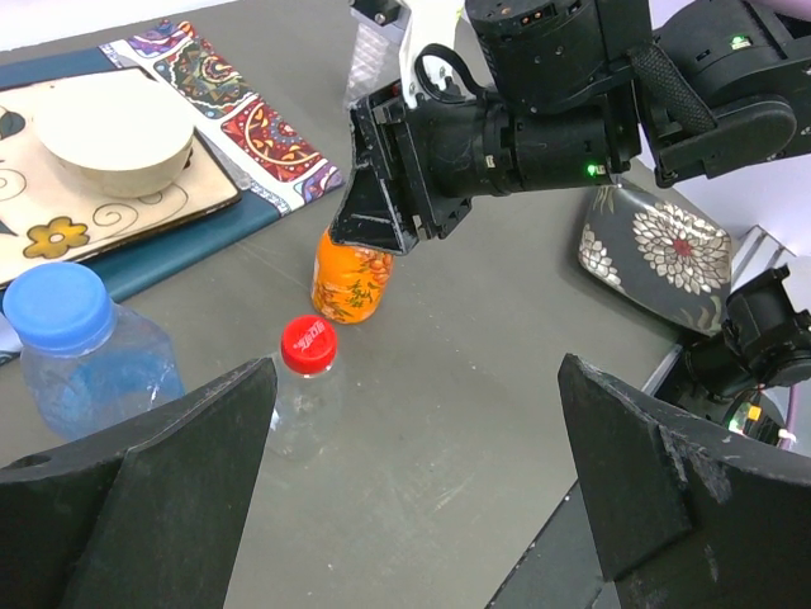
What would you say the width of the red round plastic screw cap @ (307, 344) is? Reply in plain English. Somewhere near 2.9 cm.
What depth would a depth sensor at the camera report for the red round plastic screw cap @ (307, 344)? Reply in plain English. Close to 26.2 cm.
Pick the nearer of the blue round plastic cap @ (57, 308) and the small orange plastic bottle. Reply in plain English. It's the blue round plastic cap.
